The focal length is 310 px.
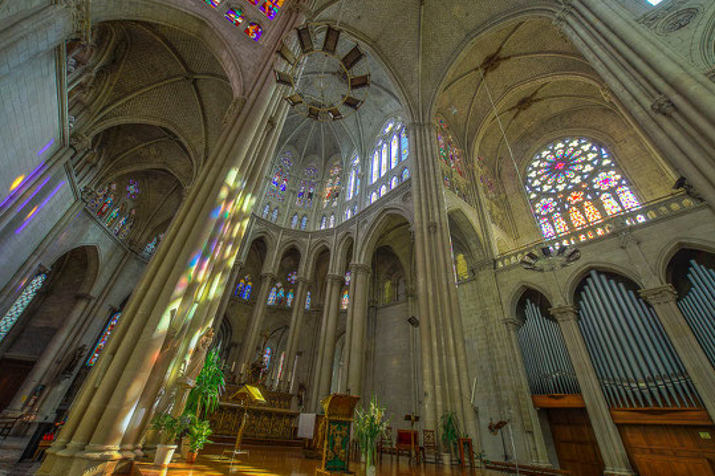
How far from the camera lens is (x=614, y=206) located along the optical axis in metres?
14.7

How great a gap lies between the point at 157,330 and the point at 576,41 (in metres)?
13.5

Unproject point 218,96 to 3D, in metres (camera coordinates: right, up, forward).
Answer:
(-6.62, 6.73, 14.33)

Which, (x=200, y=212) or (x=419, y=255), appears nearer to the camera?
(x=200, y=212)

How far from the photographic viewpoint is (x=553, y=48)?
15.0 meters

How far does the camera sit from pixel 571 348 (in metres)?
10.5

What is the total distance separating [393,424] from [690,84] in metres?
15.5

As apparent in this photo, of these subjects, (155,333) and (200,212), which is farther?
(200,212)

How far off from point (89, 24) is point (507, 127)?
64.7 ft

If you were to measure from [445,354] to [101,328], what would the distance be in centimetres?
1929

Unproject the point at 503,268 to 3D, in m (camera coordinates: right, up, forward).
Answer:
(6.29, -1.31, 13.41)

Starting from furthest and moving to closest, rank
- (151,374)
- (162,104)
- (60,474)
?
(162,104), (151,374), (60,474)

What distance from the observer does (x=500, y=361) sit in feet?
39.3

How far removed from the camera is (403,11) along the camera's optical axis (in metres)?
14.6

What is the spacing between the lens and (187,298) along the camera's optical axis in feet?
19.7

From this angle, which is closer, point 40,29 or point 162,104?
point 40,29

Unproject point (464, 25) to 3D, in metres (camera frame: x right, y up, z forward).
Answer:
(5.13, 10.20, 14.58)

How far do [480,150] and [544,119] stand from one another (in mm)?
3954

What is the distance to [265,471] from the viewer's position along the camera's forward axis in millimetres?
4399

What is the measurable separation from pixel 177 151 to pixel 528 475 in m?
21.0

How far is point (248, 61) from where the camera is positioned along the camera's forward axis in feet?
33.2

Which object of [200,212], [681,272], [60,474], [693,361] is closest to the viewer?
[60,474]

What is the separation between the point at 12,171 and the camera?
28.3 feet
